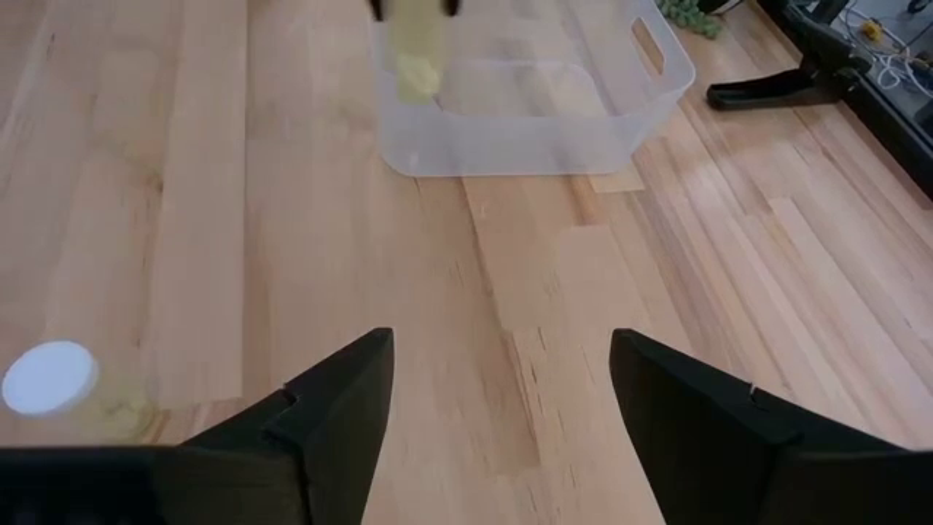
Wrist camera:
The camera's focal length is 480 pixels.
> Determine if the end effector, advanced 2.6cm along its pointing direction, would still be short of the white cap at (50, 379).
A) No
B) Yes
B) Yes
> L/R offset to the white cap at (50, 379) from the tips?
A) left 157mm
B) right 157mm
A) left 157mm
